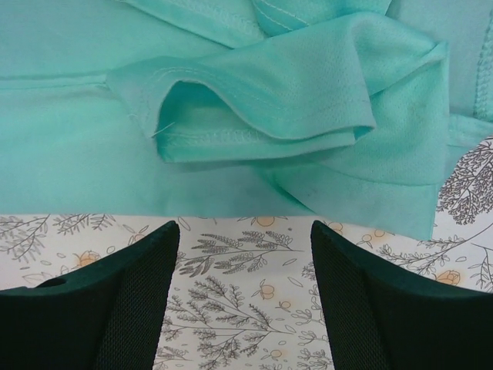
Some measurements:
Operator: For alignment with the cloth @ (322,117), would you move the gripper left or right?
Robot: I'd say right.
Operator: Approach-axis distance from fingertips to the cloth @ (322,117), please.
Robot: 0.9 inches forward.
